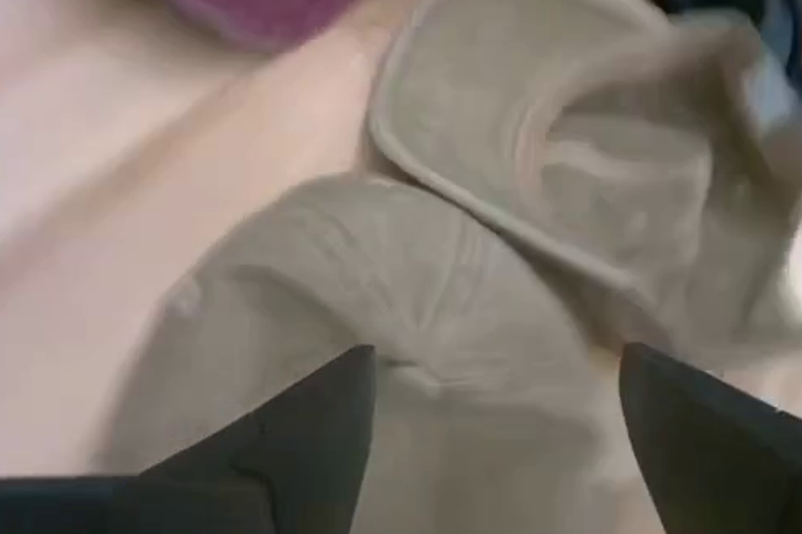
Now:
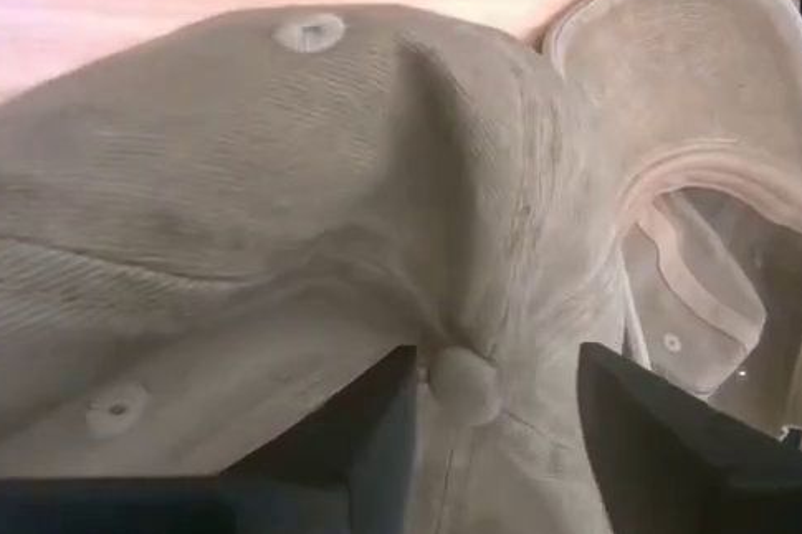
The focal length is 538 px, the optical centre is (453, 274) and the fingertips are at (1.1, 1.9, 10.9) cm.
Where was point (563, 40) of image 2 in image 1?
[381, 112]
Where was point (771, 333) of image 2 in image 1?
[729, 143]
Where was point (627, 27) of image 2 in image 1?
[422, 59]
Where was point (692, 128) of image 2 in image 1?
[525, 74]
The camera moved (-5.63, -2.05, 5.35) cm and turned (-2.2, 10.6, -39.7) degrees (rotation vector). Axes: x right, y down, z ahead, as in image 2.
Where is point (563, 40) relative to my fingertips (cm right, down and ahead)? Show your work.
In image 1: (381, 112)
Lens distortion: small
With the camera's turn undone = (381, 112) rotated by (2.2, -10.6, 39.7) degrees = (417, 44)
Disparity in x = 417 - 563 = -146 px
Pixels from centre = 417 - 453 = -36 px
Depth = (focal length * move right - pixels from centre * move ahead) / disparity = (538 * (-5.63) - (-36) * 5.35) / (-146) = (-3028.94 - (-192.6)) / (-146) = -2836.34 / (-146) = 19.4 cm
Right of the camera = (x - centre x) * depth / focal length = (563 - 453) * 19.4 / 538 = 4.0 cm
Down from the camera = (y - centre y) * depth / focal length = (40 - 274) * 19.4 / 538 = -8.4 cm
From the fingertips = (right, down, depth) - fingertips = (4.0, -8.4, 19.4) - (1.1, 1.9, 10.9) = (2.9, -10.3, 8.5) cm
Would closing now pinch that exact spot? no
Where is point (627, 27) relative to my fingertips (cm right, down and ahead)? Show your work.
In image 1: (422, 59)
Lens distortion: small
With the camera's turn undone = (422, 59) rotated by (2.2, -10.6, 39.7) degrees = (483, 33)
Disparity in x = 483 - 627 = -144 px
Pixels from centre = 483 - 453 = 30 px
Depth = (focal length * move right - pixels from centre * move ahead) / disparity = (538 * (-5.63) - 30 * 5.35) / (-144) = (-3028.94 - 160.5) / (-144) = -3189.44 / (-144) = 22.1 cm
Right of the camera = (x - centre x) * depth / focal length = (627 - 453) * 22.1 / 538 = 7.1 cm
Down from the camera = (y - centre y) * depth / focal length = (27 - 274) * 22.1 / 538 = -10.1 cm
From the fingertips = (right, down, depth) - fingertips = (7.1, -10.1, 22.1) - (1.1, 1.9, 10.9) = (6.0, -12.0, 11.2) cm
Would closing now pinch that exact spot? no
